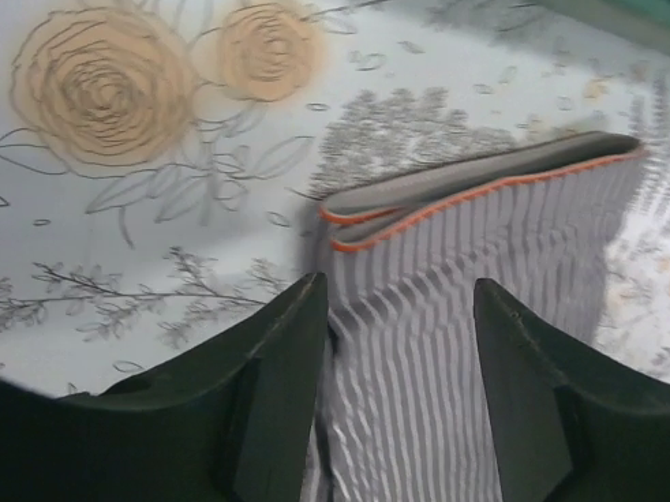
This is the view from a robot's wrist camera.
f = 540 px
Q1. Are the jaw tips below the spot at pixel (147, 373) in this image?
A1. no

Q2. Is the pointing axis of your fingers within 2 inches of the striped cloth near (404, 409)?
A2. no

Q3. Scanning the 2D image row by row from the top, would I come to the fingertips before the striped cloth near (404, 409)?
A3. yes

